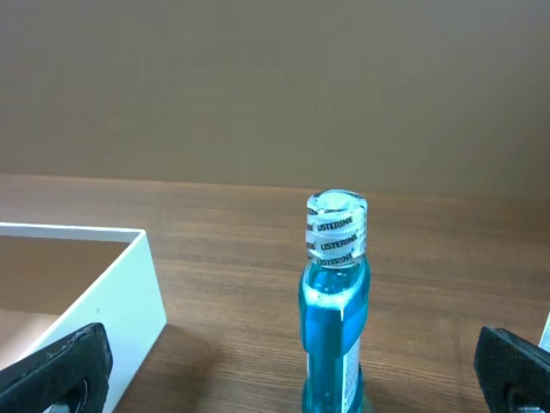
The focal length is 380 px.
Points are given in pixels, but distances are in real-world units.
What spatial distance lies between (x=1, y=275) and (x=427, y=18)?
563 millimetres

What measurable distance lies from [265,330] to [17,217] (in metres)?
0.460

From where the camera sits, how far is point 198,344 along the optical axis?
13.65 inches

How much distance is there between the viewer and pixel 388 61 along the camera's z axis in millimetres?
522

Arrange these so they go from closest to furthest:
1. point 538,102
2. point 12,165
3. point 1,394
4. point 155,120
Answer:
point 1,394 < point 538,102 < point 155,120 < point 12,165

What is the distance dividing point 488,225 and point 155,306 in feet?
1.413

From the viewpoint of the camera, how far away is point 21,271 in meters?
0.365

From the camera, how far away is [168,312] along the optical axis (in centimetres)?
38.7

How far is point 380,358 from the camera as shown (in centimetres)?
31.8

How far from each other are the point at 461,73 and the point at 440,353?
38.1cm

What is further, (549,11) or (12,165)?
(12,165)

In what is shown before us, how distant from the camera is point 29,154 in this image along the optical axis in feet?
2.440

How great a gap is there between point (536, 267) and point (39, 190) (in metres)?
0.769

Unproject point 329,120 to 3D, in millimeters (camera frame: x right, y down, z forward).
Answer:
(85, -132, 580)

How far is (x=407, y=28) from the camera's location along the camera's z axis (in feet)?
1.629

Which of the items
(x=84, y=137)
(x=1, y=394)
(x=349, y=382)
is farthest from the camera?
(x=84, y=137)

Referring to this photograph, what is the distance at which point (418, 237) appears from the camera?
19.16 inches

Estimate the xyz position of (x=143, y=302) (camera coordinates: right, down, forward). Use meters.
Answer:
(-0.108, 0.080, 0.326)

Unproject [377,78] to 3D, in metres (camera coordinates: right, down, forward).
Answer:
(0.148, -0.184, 0.535)

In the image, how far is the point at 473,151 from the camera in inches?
21.66

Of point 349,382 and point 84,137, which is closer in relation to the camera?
point 349,382

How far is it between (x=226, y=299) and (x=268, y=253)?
9.3 cm

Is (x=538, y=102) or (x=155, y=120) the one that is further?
(x=155, y=120)
